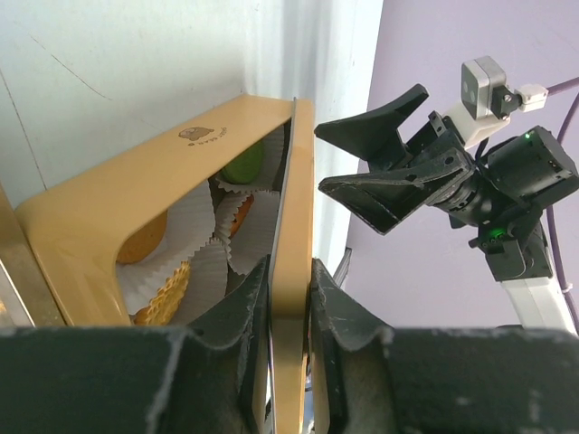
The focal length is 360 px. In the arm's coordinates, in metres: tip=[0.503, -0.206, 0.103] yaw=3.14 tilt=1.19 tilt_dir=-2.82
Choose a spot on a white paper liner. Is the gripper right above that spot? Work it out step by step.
White paper liner: at (251, 243)
Where the gripper would land: (129, 216)
Gap right in the image ≈ 0.082 m
Gap up in the image ≈ -0.071 m
Image right, in the arm's axes = (cos(yaw), sin(yaw)) = (cos(3.14), sin(3.14)) = (-1.000, 0.002)
Image up, in the arm's axes = (-sin(yaw), cos(yaw)) = (-0.002, -1.000)
Move = gap right × image right + gap up × image up = 0.082 × (-1.000, 0.002) + (-0.071) × (-0.002, -1.000) = (-0.082, 0.071) m
New position = tip + move = (0.503, -0.206) + (-0.082, 0.071) = (0.421, -0.135) m
Distance to move = √((-0.082)² + 0.071²) = 0.108 m
Lined up (within 0.02 m)? 0.108 ≥ 0.02, so no
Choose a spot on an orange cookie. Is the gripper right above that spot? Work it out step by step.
Orange cookie: at (143, 241)
Where the gripper would land: (129, 216)
Gap right in the image ≈ 0.002 m
Gap up in the image ≈ -0.018 m
Image right, in the arm's axes = (cos(yaw), sin(yaw)) = (cos(3.14), sin(3.14)) = (-1.000, 0.002)
Image up, in the arm's axes = (-sin(yaw), cos(yaw)) = (-0.002, -1.000)
Move = gap right × image right + gap up × image up = 0.002 × (-1.000, 0.002) + (-0.018) × (-0.002, -1.000) = (-0.002, 0.018) m
New position = tip + move = (0.503, -0.206) + (-0.002, 0.018) = (0.501, -0.188) m
Distance to move = √((-0.002)² + 0.018²) = 0.018 m
Lined up (within 0.02 m)? 0.018 < 0.02, so yes
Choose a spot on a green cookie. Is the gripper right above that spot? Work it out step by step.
Green cookie: at (242, 171)
Where the gripper would land: (129, 216)
Gap right in the image ≈ 0.100 m
Gap up in the image ≈ -0.020 m, ignoring height (the point only appears above the landing spot because of the viewpoint)
Image right, in the arm's axes = (cos(yaw), sin(yaw)) = (cos(3.14), sin(3.14)) = (-1.000, 0.002)
Image up, in the arm's axes = (-sin(yaw), cos(yaw)) = (-0.002, -1.000)
Move = gap right × image right + gap up × image up = 0.100 × (-1.000, 0.002) + (-0.020) × (-0.002, -1.000) = (-0.100, 0.020) m
New position = tip + move = (0.503, -0.206) + (-0.100, 0.020) = (0.403, -0.186) m
Distance to move = √((-0.100)² + 0.020²) = 0.102 m
Lined up (within 0.02 m)? 0.102 ≥ 0.02, so no
